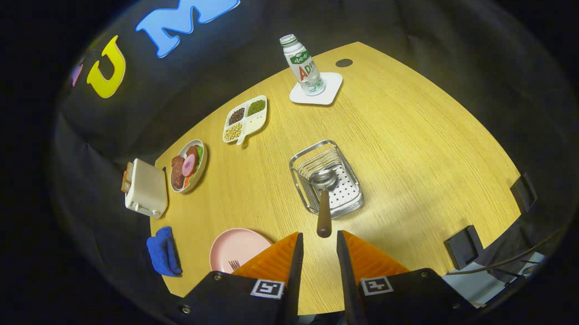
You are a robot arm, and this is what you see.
the pink plate at x=234, y=247 to the counter at x=431, y=139 straight line = 46.9 cm
measured depth of the counter at x=431, y=139 = 26.3 cm
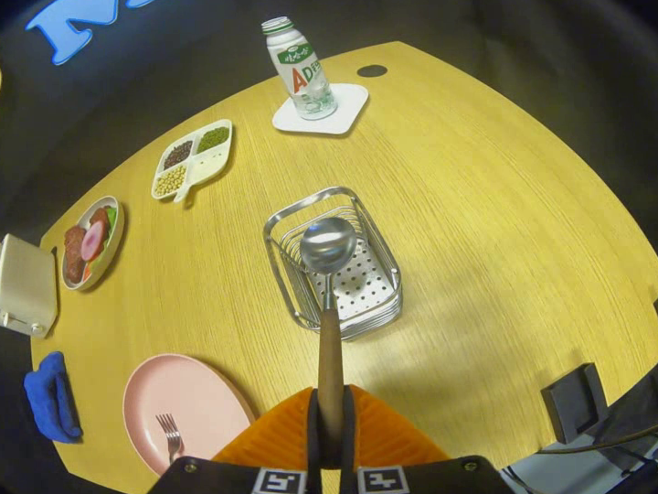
the white coaster at x=340, y=115 to the bottle at x=299, y=69 straight line = 10.2 cm
measured depth of the fork at x=170, y=434 = 24.8 cm
